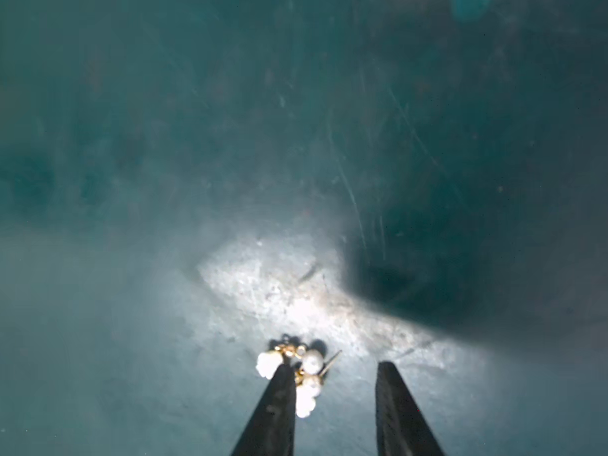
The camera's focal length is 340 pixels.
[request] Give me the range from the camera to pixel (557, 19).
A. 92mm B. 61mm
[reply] A
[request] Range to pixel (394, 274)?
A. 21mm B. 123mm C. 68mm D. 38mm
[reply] B
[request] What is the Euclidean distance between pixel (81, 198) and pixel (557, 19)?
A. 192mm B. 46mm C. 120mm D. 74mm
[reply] A
